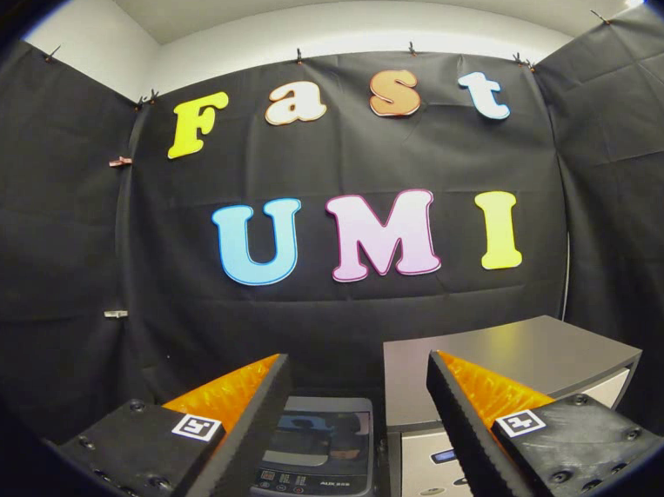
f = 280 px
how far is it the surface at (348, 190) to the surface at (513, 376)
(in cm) 77.7 cm
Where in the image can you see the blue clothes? not in this picture
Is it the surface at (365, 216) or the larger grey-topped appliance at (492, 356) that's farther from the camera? the surface at (365, 216)
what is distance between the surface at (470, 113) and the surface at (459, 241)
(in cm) 57.2 cm
